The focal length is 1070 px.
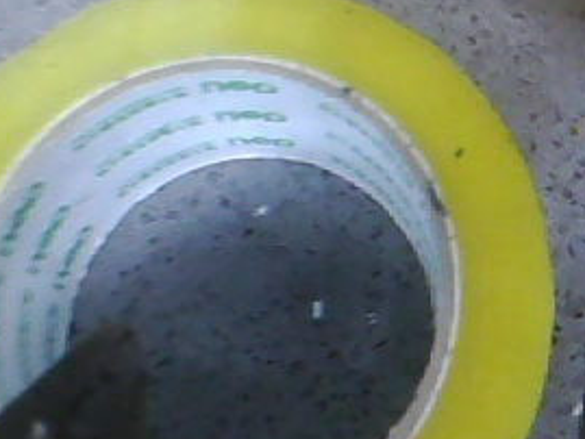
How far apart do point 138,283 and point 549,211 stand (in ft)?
0.278

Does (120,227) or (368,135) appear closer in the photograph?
(368,135)

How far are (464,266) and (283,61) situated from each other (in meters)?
0.045

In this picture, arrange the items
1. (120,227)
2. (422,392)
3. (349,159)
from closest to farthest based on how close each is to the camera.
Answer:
(422,392)
(349,159)
(120,227)

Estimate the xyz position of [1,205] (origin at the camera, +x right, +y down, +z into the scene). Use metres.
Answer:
(-0.048, -0.003, 0.181)

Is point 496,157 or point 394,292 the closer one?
point 496,157

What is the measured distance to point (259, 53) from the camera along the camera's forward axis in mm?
176

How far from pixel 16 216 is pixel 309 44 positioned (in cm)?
5.8

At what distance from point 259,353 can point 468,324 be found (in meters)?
0.064

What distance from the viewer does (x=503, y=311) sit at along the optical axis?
0.531ft

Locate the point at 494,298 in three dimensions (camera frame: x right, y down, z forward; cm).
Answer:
(3.1, 1.2, 16.2)

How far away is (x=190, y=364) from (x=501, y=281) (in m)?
0.077

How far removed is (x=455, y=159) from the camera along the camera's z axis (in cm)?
16.7

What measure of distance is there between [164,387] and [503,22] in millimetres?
104

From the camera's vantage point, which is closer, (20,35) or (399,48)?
(399,48)

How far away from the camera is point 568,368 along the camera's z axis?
0.208 m

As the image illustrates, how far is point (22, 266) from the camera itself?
194mm

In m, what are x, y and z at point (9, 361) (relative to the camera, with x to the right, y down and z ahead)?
(-0.047, 0.024, 0.187)

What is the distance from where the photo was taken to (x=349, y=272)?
8.56 inches

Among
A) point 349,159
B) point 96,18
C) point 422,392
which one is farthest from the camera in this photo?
point 349,159

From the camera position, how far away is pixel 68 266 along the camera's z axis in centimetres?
21.3

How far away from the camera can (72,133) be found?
183 mm

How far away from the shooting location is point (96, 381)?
9.9 cm
